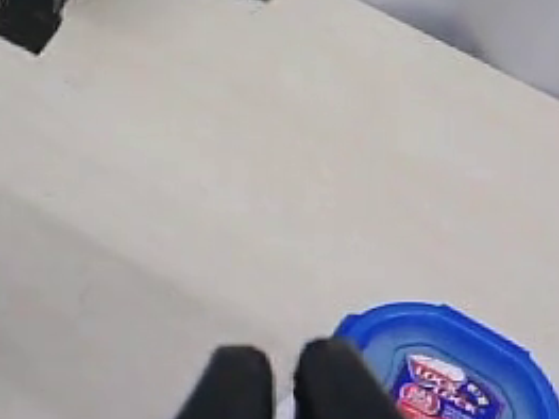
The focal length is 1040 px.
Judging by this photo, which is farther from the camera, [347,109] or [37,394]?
[347,109]

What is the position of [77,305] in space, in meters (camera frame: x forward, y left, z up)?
(0.557, 0.108, -0.051)

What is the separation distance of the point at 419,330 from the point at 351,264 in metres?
0.251

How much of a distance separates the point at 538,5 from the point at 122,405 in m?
0.389

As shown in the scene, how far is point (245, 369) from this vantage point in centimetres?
10.8

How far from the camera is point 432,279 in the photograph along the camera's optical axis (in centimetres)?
60.9

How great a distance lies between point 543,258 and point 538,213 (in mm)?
35

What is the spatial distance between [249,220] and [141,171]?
0.073 metres

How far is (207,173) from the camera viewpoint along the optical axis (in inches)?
24.99

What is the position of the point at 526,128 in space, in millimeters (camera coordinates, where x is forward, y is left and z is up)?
(706, -165, 54)

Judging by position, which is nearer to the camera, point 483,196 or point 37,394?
point 37,394

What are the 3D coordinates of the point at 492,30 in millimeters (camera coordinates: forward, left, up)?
(737, -149, 125)

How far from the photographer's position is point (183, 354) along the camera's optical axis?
0.549 meters

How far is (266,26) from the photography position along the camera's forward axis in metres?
0.735

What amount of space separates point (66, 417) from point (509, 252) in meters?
0.279

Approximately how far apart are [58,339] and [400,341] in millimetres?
244

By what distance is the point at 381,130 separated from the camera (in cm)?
68.4

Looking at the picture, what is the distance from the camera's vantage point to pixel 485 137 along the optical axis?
69.5cm

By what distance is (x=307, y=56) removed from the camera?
72.2cm

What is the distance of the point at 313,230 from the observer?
618 mm
